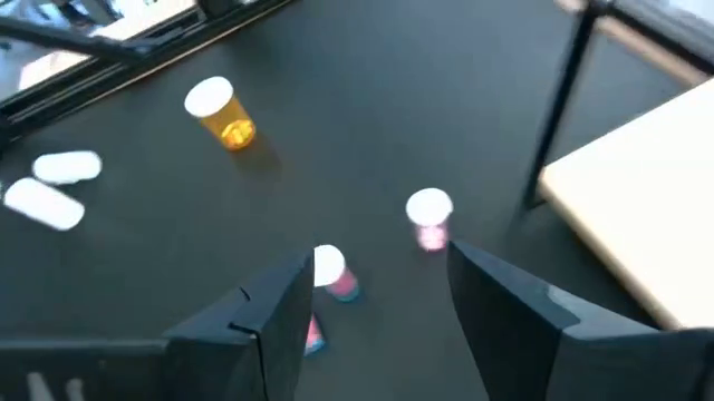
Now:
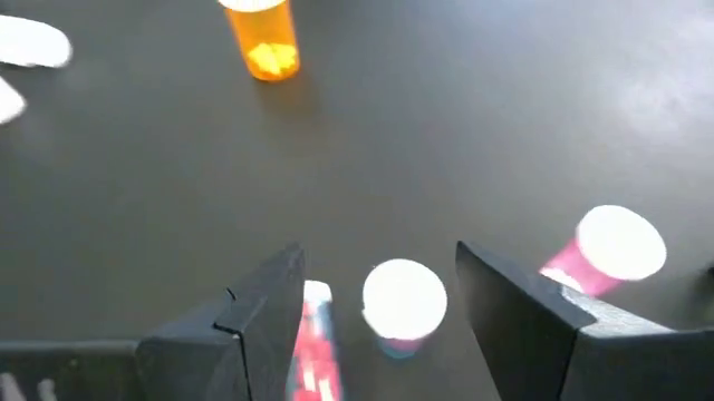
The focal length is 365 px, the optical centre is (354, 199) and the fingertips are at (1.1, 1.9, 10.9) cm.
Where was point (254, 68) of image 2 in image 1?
[227, 144]
